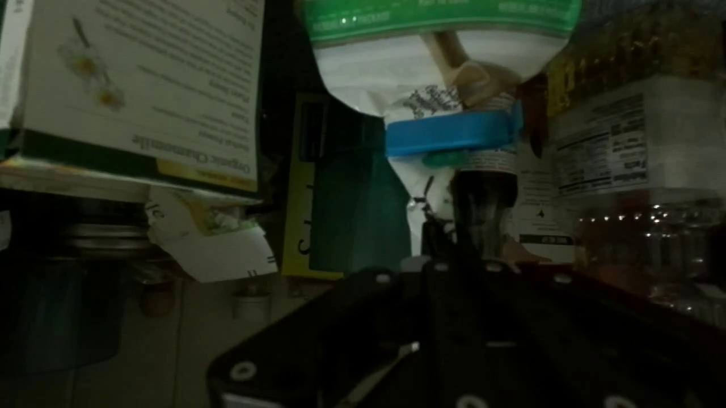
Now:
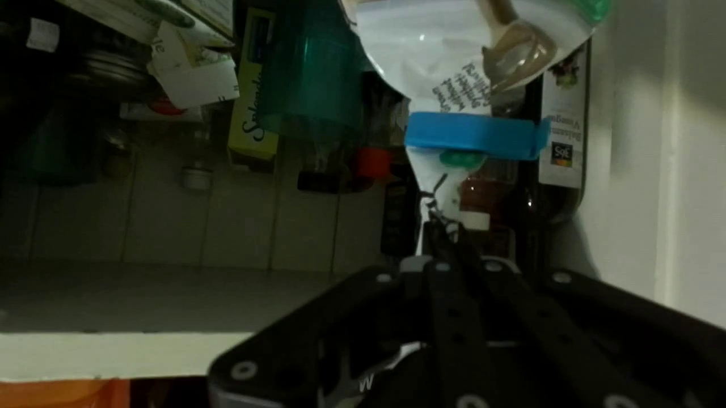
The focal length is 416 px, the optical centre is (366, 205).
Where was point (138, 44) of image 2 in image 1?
[136, 202]
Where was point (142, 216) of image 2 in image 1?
[193, 352]
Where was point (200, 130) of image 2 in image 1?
hidden
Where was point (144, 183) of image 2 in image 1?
[193, 312]
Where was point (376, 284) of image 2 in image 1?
on the gripper
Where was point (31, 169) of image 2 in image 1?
[24, 371]
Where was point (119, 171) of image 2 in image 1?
[161, 307]
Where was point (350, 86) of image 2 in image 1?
hidden
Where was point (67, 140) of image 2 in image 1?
[76, 313]
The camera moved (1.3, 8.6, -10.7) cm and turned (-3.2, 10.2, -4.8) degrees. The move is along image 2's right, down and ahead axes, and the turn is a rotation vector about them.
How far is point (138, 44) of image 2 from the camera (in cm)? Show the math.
Match in image 1: (136, 202)
Lens distortion: small
Without the rotation = (136, 202) rotated by (3.2, -10.2, 4.8) degrees = (29, 152)
Parallax in x = 29 − 138 = -109 px
Pixels from centre = 29 − 366 = -337 px
Depth = (focal length × move right − pixels from centre × move ahead) / parallax = (416 × 1.3 − (-337) × (-10.7)) / (-109) = (540.8 − 3605.9) / (-109) = -3065.1 / (-109) = 28.1 cm
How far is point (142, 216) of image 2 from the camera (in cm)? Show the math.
Match in image 1: (193, 352)
Lens distortion: small
Without the rotation = (193, 352) rotated by (3.2, -10.2, 4.8) degrees = (90, 320)
Parallax in y = 320 − 216 = 104 px
Pixels from centre = 320 − 205 = 115 px
Depth = (focal length × move down − pixels from centre × move ahead) / parallax = (416 × 8.6 − 115 × (-10.7)) / 104 = (3577.6 − (-1230.5)) / 104 = 4808.1 / 104 = 46.2 cm
